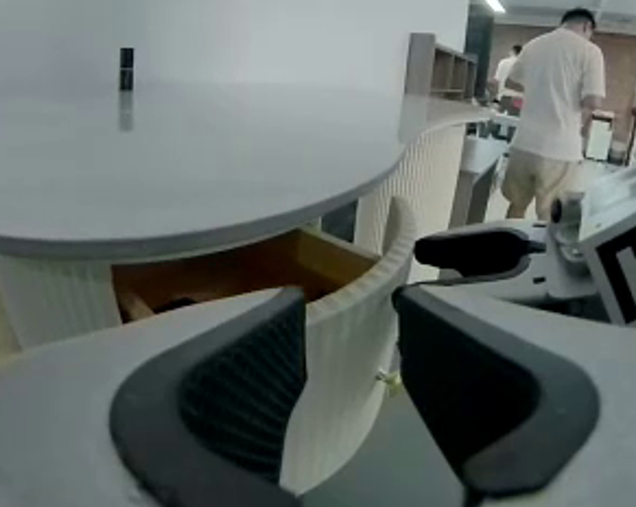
Distance from pixel column 140, row 191 to pixel column 377, row 206?
[a] 124.7 cm [b] 81.0 cm
b
Please compute the straight-line distance between pixel column 527, row 14 and pixel column 497, row 151.
[a] 254.5 cm [b] 413.0 cm
b
What distance is pixel column 527, row 14 from the camera at?
[a] 361.4 cm [b] 558.6 cm [c] 233.9 cm [d] 151.3 cm
a
Compared with pixel column 140, row 191, is pixel column 267, row 374 farther from the camera?
[a] Yes [b] No
b
